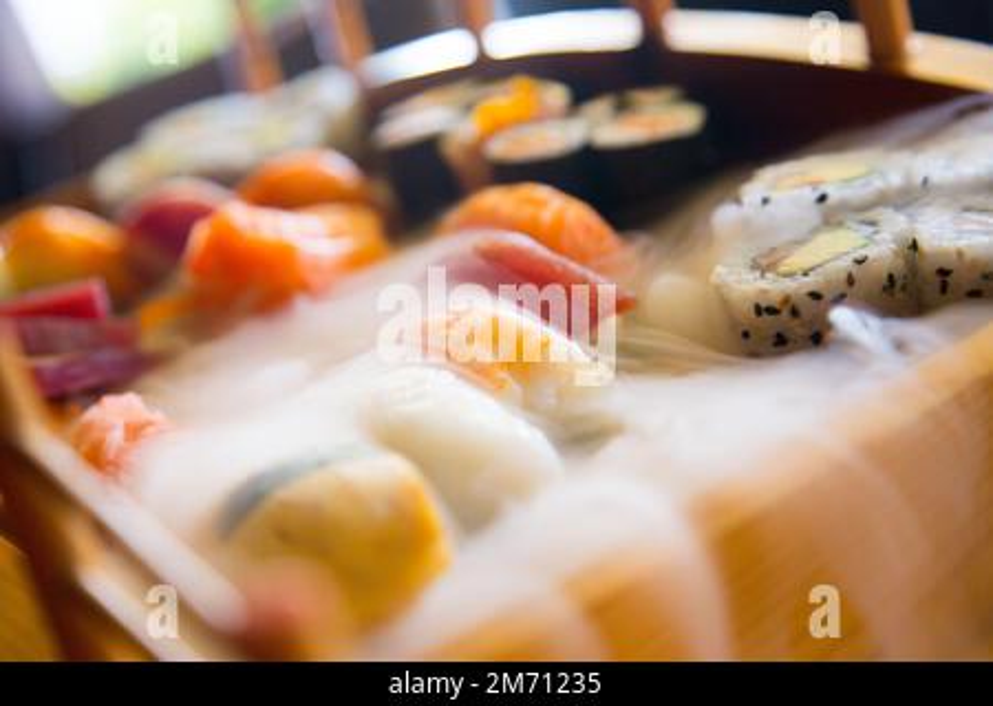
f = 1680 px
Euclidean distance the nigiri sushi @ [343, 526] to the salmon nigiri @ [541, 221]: 155mm
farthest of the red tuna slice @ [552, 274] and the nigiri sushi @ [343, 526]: the red tuna slice
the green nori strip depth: 335mm
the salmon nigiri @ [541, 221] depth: 458mm
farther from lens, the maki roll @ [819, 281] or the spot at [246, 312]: the spot at [246, 312]
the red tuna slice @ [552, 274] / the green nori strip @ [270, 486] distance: 119mm
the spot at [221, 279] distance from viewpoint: 579mm
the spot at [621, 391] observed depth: 389mm
